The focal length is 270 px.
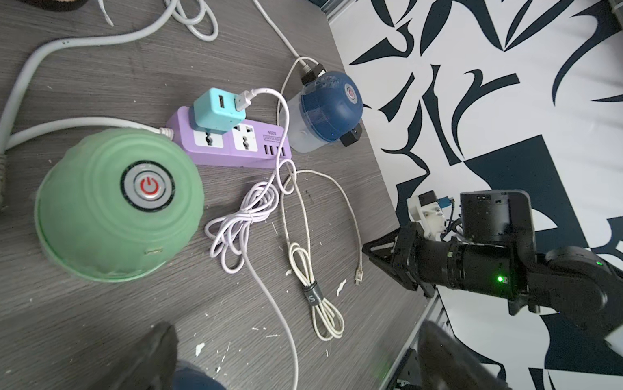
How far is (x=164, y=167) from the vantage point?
15.9cm

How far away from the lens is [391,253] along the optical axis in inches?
16.28

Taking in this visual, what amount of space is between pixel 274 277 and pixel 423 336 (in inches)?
10.53

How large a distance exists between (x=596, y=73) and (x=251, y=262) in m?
0.64

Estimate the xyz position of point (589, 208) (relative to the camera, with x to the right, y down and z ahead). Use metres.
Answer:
(0.491, 0.022, 0.523)

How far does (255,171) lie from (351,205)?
0.23 meters

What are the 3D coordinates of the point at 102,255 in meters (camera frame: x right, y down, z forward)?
(-0.108, 0.029, 0.134)

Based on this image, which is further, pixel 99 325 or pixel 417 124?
pixel 417 124

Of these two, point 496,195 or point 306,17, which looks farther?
point 306,17

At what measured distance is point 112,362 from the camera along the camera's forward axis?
7.94 inches

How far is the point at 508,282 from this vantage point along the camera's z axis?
32.2cm

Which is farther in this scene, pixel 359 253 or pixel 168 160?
pixel 359 253

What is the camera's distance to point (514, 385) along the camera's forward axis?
654 millimetres

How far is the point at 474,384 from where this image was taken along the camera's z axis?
7.2 centimetres

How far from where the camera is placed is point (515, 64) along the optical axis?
548 mm

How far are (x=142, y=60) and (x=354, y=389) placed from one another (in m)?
0.48

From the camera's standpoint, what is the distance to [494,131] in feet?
1.92
